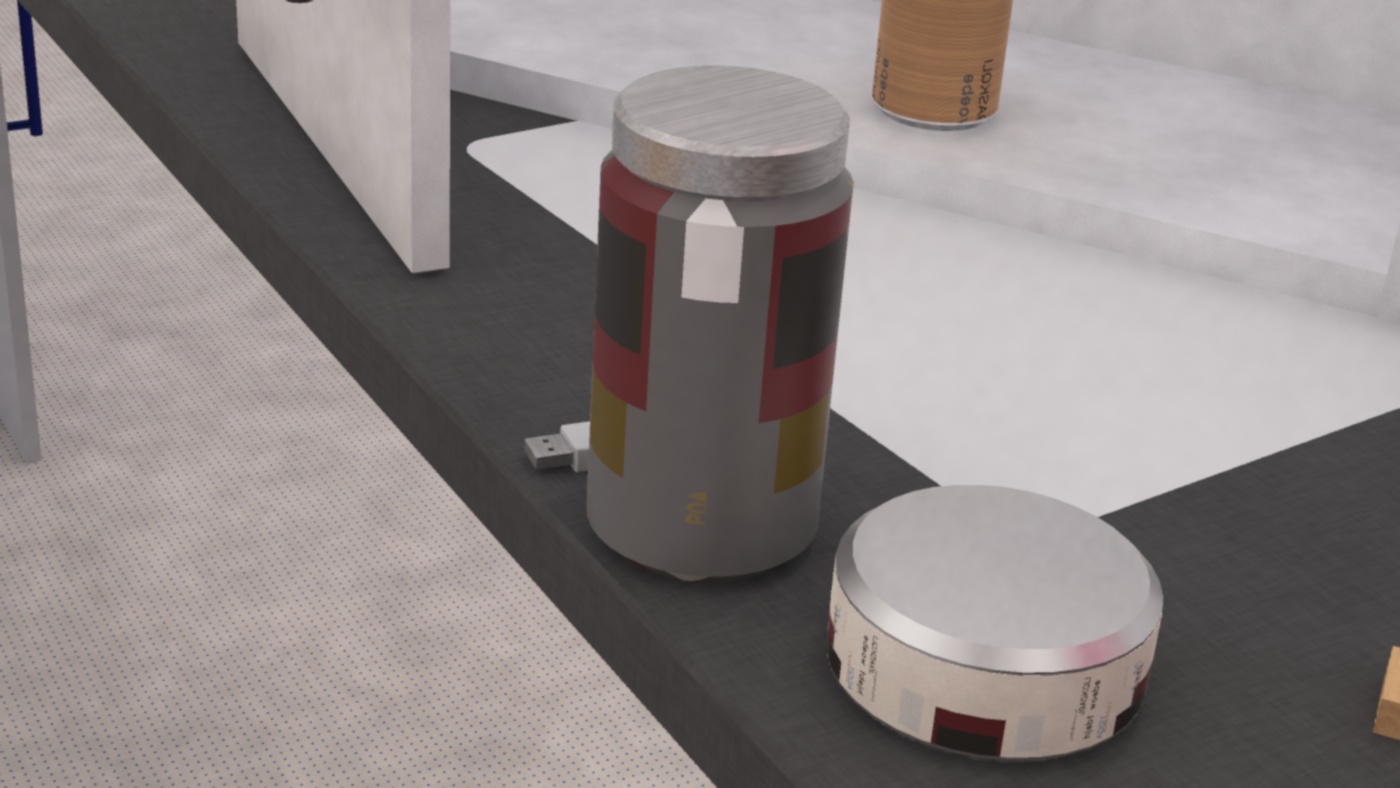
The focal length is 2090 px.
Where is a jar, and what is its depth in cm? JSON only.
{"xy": [716, 319], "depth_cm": 54.0}
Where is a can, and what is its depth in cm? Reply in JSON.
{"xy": [993, 623], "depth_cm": 51.6}
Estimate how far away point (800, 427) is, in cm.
56.7
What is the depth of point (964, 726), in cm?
51.5
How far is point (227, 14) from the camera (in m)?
0.981
